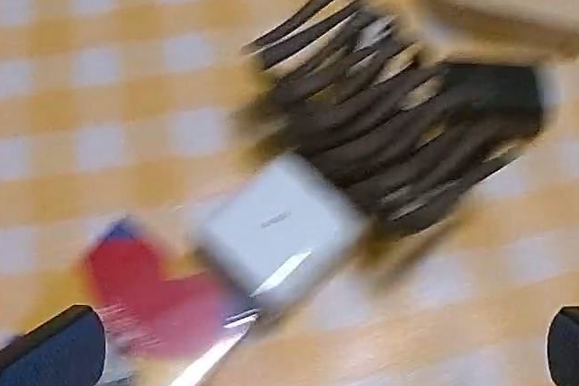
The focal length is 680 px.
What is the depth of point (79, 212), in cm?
24.4
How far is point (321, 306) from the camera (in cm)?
24.3
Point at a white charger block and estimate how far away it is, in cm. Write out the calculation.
Pixel: (284, 231)
Opposite edges: (232, 282), (329, 185)
Apparent size = sqrt((329 - 232)^2 + (282 - 185)^2) = 137 px
Physical size ≈ 4.8 cm
Depth = focal length * physical size / apparent size = 680 * 4.8 / 137 = 23.8 cm
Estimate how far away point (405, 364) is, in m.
0.235
